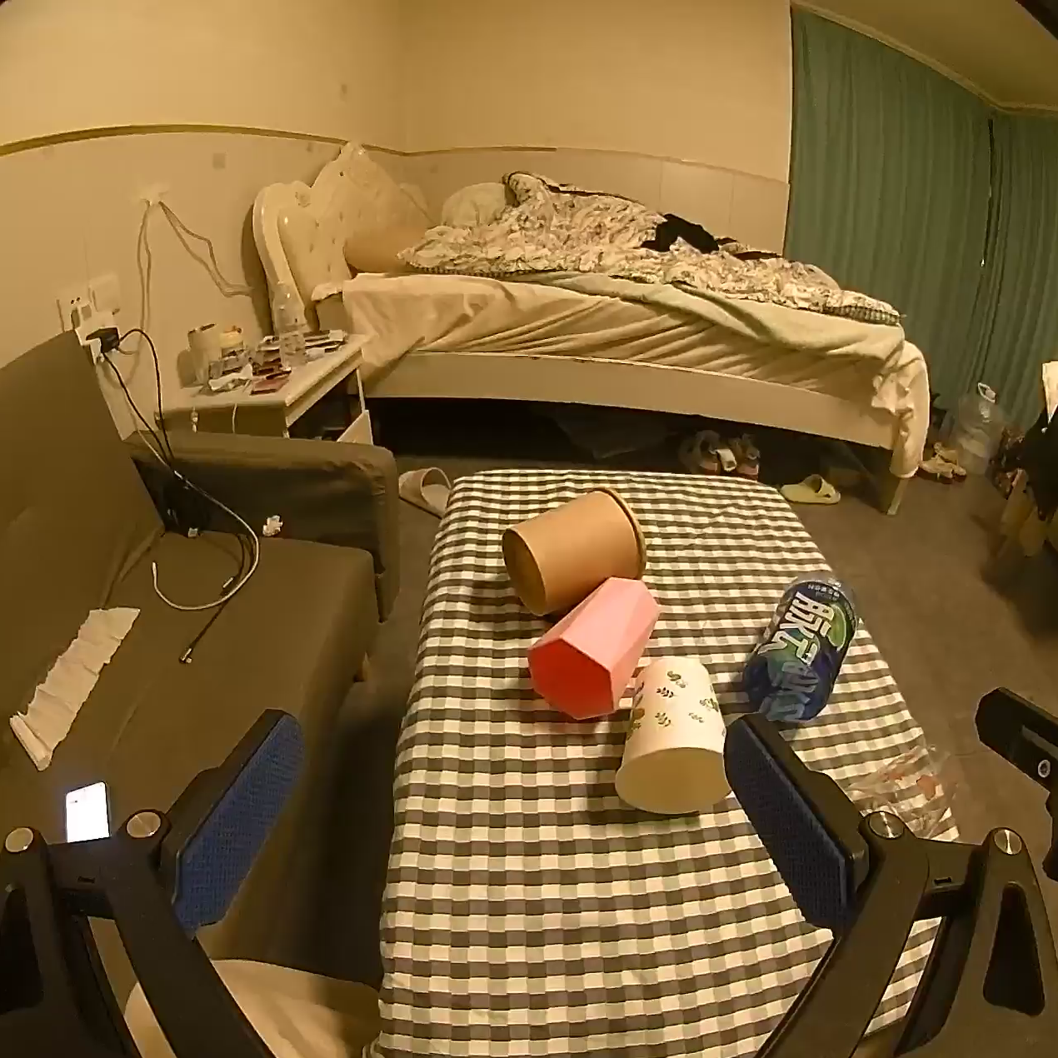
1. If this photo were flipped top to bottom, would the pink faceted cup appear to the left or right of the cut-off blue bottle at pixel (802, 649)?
Left
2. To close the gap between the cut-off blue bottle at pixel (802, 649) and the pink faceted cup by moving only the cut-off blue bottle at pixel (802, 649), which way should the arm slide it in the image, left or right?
Left
